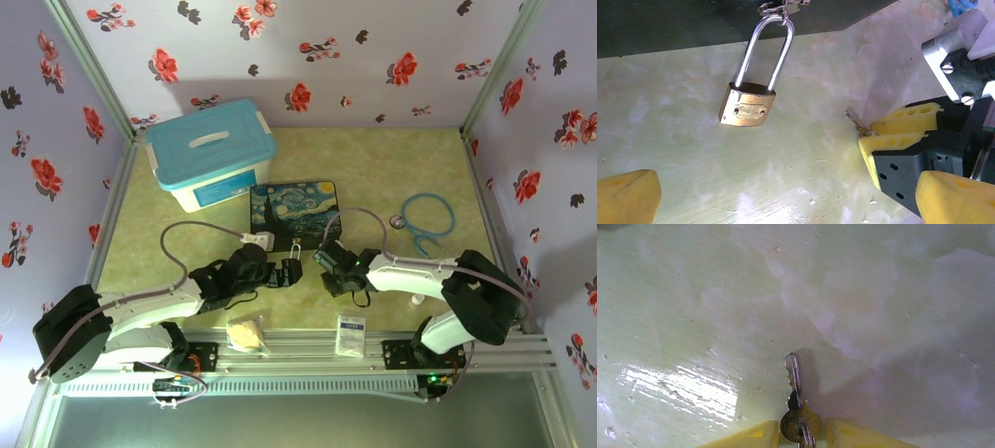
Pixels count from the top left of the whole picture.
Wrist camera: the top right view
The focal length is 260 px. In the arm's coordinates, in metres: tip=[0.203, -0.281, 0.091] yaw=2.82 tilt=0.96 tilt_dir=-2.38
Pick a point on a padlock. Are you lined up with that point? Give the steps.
Padlock: pixel (747, 107)
Where the gripper would land if lowered vertically: (716, 165)
Offset right in the image ≈ 0.009 m
Offset up in the image ≈ 0.034 m
Image right, in the arm's axes = (cos(yaw), sin(yaw)) = (cos(2.82), sin(2.82)) = (-0.949, 0.316)
Image up, in the arm's axes = (-sin(yaw), cos(yaw)) = (-0.316, -0.949)
Move = offset right * image right + offset up * image up = 0.009 * (-0.949, 0.316) + 0.034 * (-0.316, -0.949) = (-0.019, -0.029) m
Target = tip + move = (0.203, -0.281) + (-0.019, -0.029) = (0.184, -0.310) m
Length of the move = sqrt((-0.019)^2 + (-0.029)^2) = 0.035 m
Lined up (within 0.02 m)? 0.035 >= 0.02, so no
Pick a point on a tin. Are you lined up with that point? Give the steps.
Tin: pixel (705, 1)
Where the gripper would land if lowered vertically: (716, 165)
Offset right in the image ≈ -0.034 m
Offset up in the image ≈ 0.065 m
Image right, in the arm's axes = (cos(yaw), sin(yaw)) = (cos(2.82), sin(2.82)) = (-0.949, 0.316)
Image up, in the arm's axes = (-sin(yaw), cos(yaw)) = (-0.316, -0.949)
Move = offset right * image right + offset up * image up = -0.034 * (-0.949, 0.316) + 0.065 * (-0.316, -0.949) = (0.012, -0.072) m
Target = tip + move = (0.203, -0.281) + (0.012, -0.072) = (0.215, -0.353) m
Length of the move = sqrt(0.012^2 + (-0.072)^2) = 0.073 m
Lined up (within 0.02 m)? 0.073 >= 0.02, so no
